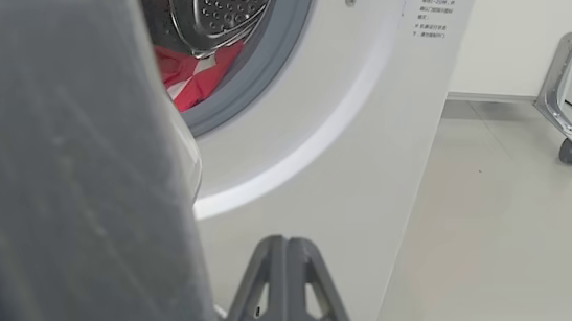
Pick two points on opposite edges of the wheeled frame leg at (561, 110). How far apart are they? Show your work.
Real size ~ 22.7 cm
Endpoints: (554, 57), (568, 163)
Apparent size = sqrt((568 - 554)**2 + (163 - 57)**2) = 107 px
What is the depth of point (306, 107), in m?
0.418
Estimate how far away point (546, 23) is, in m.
1.003
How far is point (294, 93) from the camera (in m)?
0.412
